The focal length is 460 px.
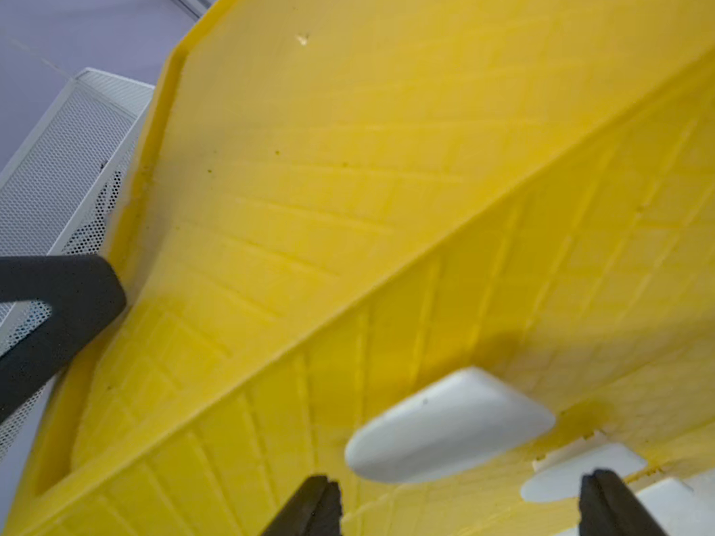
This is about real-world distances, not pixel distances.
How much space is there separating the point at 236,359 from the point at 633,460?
12.2 cm

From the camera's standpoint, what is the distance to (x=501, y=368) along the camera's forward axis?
0.277 feet

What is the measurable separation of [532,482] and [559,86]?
0.117m

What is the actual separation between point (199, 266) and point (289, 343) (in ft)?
0.172

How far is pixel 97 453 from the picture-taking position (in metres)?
0.111

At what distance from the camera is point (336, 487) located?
0.322ft

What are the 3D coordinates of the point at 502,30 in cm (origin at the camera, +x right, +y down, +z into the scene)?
(2.4, -3.7, 7.0)

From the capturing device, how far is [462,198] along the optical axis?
0.059m

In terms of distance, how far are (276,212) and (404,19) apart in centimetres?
4.8

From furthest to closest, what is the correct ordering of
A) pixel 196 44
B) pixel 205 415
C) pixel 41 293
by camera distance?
pixel 196 44
pixel 41 293
pixel 205 415

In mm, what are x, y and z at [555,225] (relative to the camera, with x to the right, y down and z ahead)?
(27, -6, 58)

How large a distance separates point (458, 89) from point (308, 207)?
37 mm

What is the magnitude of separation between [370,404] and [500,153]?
0.050 meters

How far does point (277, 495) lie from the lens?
113 millimetres

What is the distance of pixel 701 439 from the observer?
5.78 inches

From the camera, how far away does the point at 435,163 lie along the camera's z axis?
70mm

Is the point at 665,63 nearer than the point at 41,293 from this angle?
Yes

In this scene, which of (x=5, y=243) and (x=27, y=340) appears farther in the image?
(x=5, y=243)

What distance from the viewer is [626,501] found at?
74 millimetres

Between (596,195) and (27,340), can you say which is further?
(27,340)

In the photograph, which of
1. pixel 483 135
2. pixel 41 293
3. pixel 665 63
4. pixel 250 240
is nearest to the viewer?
pixel 665 63

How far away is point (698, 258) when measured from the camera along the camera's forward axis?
6.7cm

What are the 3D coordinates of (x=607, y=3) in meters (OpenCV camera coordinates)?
(0.035, -0.035, 0.056)
